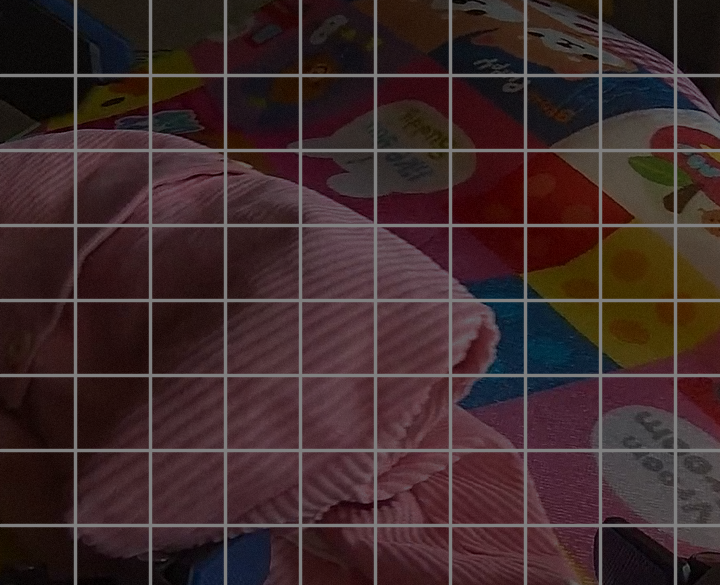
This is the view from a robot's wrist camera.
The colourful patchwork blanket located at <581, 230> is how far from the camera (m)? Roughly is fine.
0.37 m
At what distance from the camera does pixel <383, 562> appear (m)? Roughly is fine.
0.11 m
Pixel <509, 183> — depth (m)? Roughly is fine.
0.42 m
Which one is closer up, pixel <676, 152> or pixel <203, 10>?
pixel <676, 152>
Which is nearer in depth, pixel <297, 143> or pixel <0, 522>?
pixel <0, 522>
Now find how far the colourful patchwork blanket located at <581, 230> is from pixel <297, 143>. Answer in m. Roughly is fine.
0.26 m
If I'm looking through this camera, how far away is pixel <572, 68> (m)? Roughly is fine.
0.49 m
